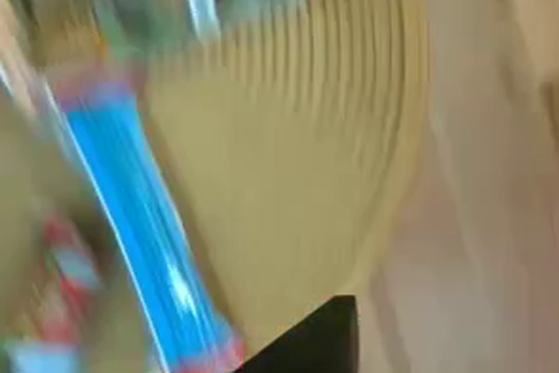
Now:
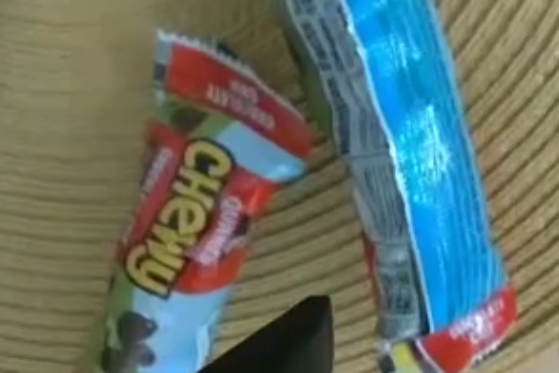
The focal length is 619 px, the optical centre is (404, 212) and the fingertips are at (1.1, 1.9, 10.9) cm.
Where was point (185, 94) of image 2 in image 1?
[50, 242]
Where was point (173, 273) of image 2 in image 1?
[38, 329]
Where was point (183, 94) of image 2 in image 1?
[49, 242]
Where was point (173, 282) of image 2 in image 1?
[38, 340]
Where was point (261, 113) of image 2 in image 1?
[83, 254]
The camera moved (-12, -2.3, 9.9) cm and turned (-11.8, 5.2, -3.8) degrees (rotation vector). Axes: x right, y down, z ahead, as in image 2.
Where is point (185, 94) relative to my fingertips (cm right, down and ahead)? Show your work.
Same point in image 1: (50, 242)
Lens distortion: small
Corrected for the turn = (50, 242) rotated by (11.8, -5.2, 3.8) degrees = (-32, 84)
Disparity in x = -32 - 185 = -217 px
Pixels from centre = -32 - 404 = -436 px
Depth = (focal length * move right - pixels from centre * move ahead) / disparity = (619 * (-12) - (-436) * 9.9) / (-217) = (-7428 - (-4316.4)) / (-217) = -3111.6 / (-217) = 14.3 cm
Right of the camera = (x - centre x) * depth / focal length = (185 - 404) * 14.3 / 619 = -5.1 cm
Down from the camera = (y - centre y) * depth / focal length = (94 - 212) * 14.3 / 619 = -2.7 cm
From the fingertips = (right, down, depth) - fingertips = (-5.1, -2.7, 14.3) - (1.1, 1.9, 10.9) = (-6.2, -4.6, 3.4) cm
Between the fingers? no
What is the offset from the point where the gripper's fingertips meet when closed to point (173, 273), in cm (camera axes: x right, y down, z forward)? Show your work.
Same point in image 1: (38, 329)
Lens distortion: small
Corrected for the turn = (38, 329) rotated by (11.8, -5.2, 3.8) degrees = (-40, 176)
Disparity in x = -40 - 173 = -213 px
Pixels from centre = -40 - 404 = -444 px
Depth = (focal length * move right - pixels from centre * move ahead) / disparity = (619 * (-12) - (-444) * 9.9) / (-213) = (-7428 - (-4395.6)) / (-213) = -3032.4 / (-213) = 14.2 cm
Right of the camera = (x - centre x) * depth / focal length = (173 - 404) * 14.2 / 619 = -5.3 cm
Down from the camera = (y - centre y) * depth / focal length = (273 - 212) * 14.2 / 619 = 1.4 cm
From the fingertips = (right, down, depth) - fingertips = (-5.3, 1.4, 14.2) - (1.1, 1.9, 10.9) = (-6.4, -0.5, 3.3) cm
Between the fingers? no
